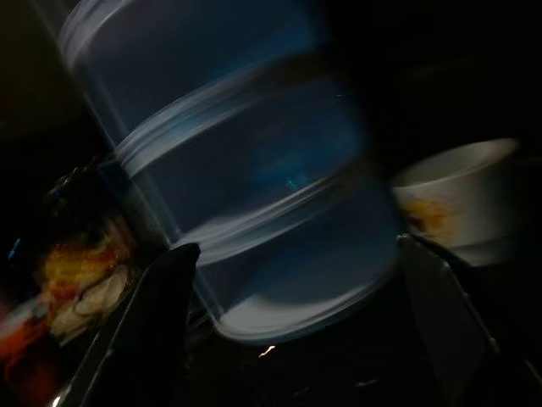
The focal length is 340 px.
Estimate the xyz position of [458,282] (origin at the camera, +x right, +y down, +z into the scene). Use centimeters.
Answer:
(4.1, 1.8, 7.5)

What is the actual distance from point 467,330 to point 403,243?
1.36 inches

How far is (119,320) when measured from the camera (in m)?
0.069

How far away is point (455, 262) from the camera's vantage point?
79mm

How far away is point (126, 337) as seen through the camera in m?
0.066

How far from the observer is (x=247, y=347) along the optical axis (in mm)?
408

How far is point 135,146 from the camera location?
342 millimetres

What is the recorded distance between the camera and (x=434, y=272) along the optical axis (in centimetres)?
8.2

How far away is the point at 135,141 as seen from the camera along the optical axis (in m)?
0.340

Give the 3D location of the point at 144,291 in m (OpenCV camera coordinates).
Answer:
(-0.028, 0.020, 0.076)

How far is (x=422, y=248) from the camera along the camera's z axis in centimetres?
8.9

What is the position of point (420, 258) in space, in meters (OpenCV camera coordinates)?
(0.039, 0.015, 0.089)

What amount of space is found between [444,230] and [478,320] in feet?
0.913

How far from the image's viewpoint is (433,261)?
8.3 centimetres
